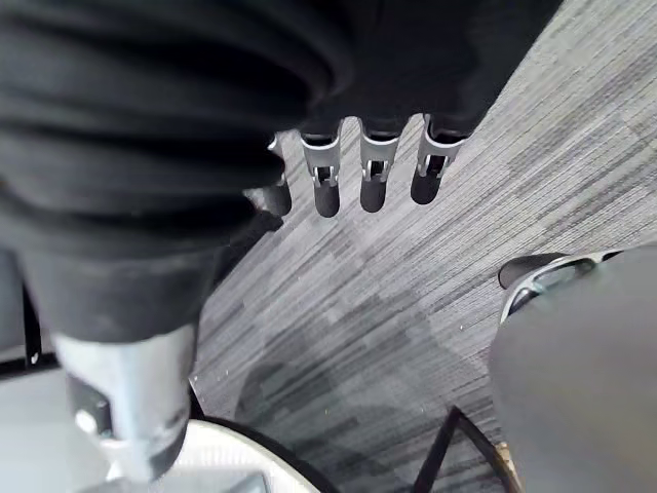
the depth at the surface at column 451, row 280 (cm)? Looks like 61.0 centimeters.
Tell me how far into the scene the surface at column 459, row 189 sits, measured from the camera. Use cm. About 60.2 centimeters.
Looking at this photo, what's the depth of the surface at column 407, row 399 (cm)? The depth is 64.7 centimeters.
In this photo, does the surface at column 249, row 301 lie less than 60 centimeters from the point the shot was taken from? Nope
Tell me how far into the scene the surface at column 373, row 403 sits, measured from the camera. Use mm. The depth is 683 millimeters.
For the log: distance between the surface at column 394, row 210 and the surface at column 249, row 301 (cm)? Close to 45.8 centimeters.
